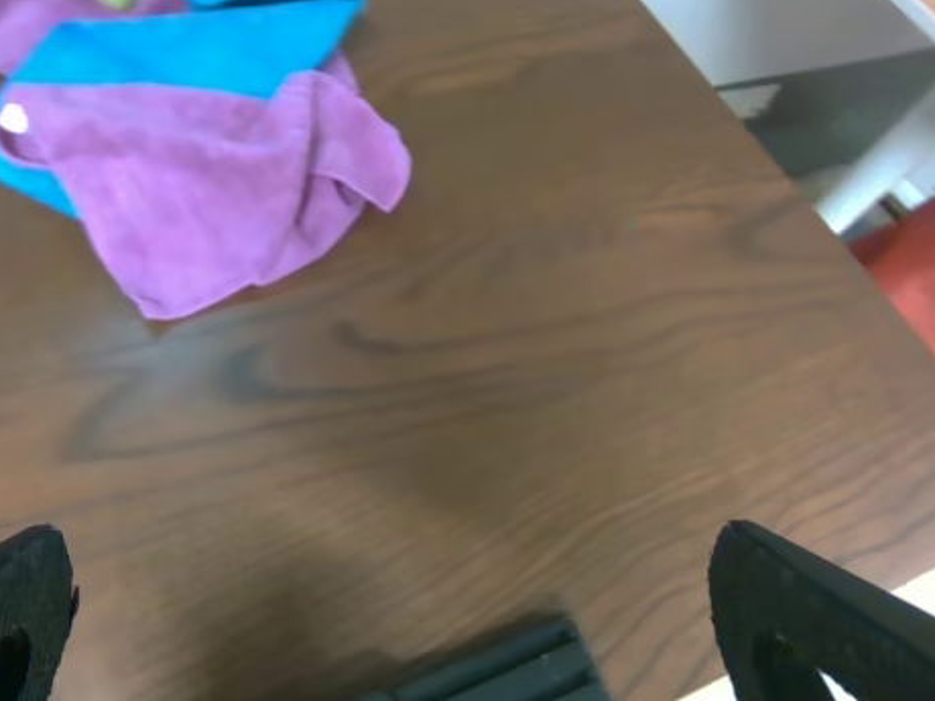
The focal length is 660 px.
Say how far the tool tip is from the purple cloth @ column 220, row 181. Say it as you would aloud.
fifteen inches
